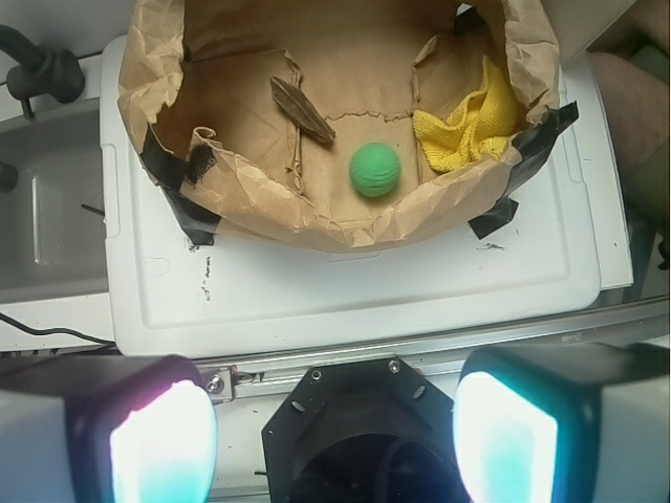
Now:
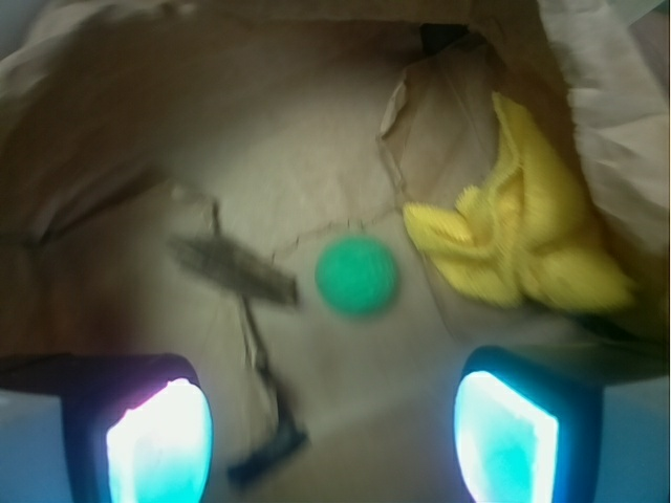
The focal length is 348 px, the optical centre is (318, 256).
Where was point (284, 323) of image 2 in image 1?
[319, 158]
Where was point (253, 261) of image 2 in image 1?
[313, 114]
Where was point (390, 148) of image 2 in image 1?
[417, 75]
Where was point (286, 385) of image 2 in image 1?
[307, 196]
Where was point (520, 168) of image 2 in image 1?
[486, 91]
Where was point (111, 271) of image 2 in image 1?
[222, 93]
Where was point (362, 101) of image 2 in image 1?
[409, 48]
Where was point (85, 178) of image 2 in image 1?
[234, 30]
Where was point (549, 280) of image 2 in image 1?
[487, 151]
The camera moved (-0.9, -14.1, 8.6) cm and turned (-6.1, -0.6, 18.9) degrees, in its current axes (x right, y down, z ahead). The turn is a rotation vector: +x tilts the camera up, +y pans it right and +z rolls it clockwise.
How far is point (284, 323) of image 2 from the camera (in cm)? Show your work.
Match in image 1: (319, 158)
Lens distortion: small
With the camera's turn undone = (319, 158) rotated by (6.1, 0.6, -18.9) degrees = (284, 122)
Disparity in y = 122 - 323 = -201 px
Pixels from centre = 122 - 256 = -134 px
Depth = (focal length * move down - pixels from centre * move ahead) / disparity = (348 * (-14.1) - (-134) * 8.6) / (-201) = (-4906.8 - (-1152.4)) / (-201) = -3754.4 / (-201) = 18.7 cm
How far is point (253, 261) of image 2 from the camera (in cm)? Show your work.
Match in image 1: (313, 114)
Lens distortion: small
With the camera's turn undone = (313, 114) rotated by (6.1, 0.6, -18.9) degrees = (262, 79)
Disparity in y = 79 - 261 = -182 px
Pixels from centre = 79 - 256 = -177 px
Depth = (focal length * move down - pixels from centre * move ahead) / disparity = (348 * (-14.1) - (-177) * 8.6) / (-182) = (-4906.8 - (-1522.2)) / (-182) = -3384.6 / (-182) = 18.6 cm
